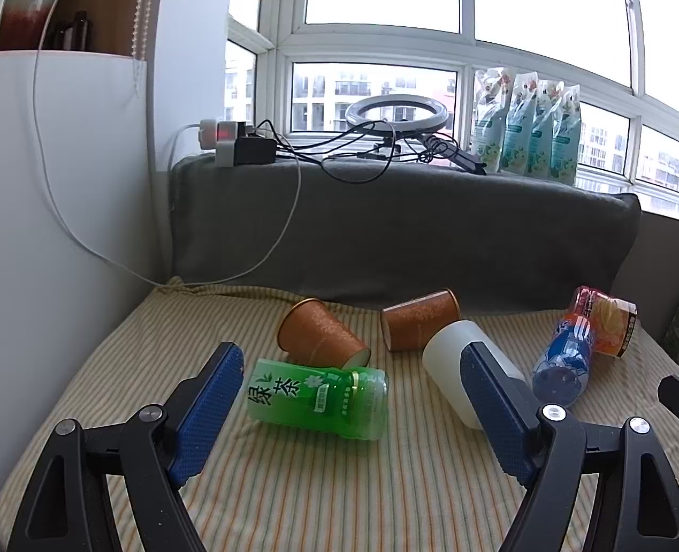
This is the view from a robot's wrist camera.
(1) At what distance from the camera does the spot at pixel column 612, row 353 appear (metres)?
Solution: ~0.314 metres
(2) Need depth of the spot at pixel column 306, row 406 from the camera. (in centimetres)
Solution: ~25.4 centimetres
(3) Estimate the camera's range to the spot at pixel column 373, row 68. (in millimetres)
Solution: ~1047 millimetres
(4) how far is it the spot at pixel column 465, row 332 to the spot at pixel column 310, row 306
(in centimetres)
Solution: ~16.4 centimetres
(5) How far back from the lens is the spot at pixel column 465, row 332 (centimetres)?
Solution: ~30.7 centimetres
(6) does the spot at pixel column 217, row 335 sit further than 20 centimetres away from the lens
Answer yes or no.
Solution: yes
